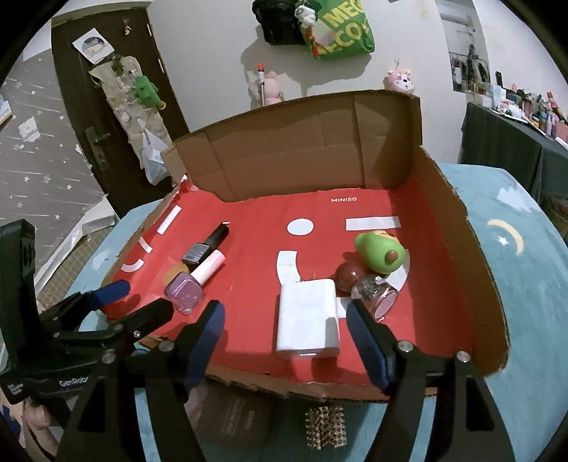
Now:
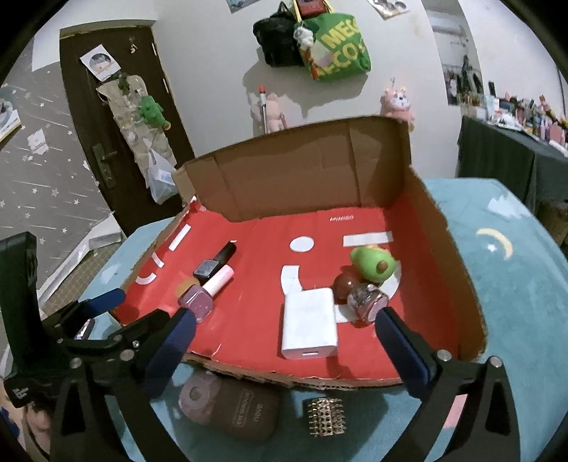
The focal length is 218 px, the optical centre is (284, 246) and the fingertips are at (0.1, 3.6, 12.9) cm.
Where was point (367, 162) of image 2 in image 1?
[373, 140]
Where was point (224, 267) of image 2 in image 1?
[214, 252]
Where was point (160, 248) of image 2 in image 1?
[148, 232]
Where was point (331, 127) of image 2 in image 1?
[334, 101]
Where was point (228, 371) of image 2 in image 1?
[216, 376]
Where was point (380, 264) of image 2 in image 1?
[389, 253]
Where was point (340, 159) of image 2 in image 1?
[344, 136]
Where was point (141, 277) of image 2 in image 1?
[127, 264]
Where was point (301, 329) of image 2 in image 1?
[299, 325]
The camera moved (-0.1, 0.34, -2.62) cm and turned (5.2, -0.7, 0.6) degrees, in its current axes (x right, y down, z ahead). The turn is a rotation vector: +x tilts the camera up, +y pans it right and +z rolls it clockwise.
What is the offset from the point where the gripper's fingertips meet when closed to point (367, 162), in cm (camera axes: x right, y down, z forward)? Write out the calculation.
Same point in image 1: (373, 140)
Lens distortion: too large to triangulate
Depth by eye ≈ 27.0 cm
Right of the camera ≈ 11.4 cm
Down from the camera ≈ -11.6 cm
From the fingertips = (right, down, depth) - fingertips = (11.4, -11.6, 27.0) - (0.1, 3.6, 12.9) = (11.3, -15.2, 14.1) cm
If I closed now, would that point be between the fingertips? no
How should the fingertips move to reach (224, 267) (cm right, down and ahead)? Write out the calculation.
Same point in image 1: (214, 252)
Lens distortion: small
Without the rotation = (214, 252) rotated by (-5.2, 0.7, -0.6) degrees = (217, 273)
Parallax in x = 217 - 224 = -7 px, too small to triangulate
Depth by eye ≈ 25.8 cm
Right of the camera ≈ -7.4 cm
Down from the camera ≈ 2.5 cm
From the fingertips = (right, down, depth) - fingertips = (-7.4, 2.5, 25.8) - (0.1, 3.6, 12.9) = (-7.5, -1.1, 12.9) cm
If I closed now, would that point be between the fingertips? no
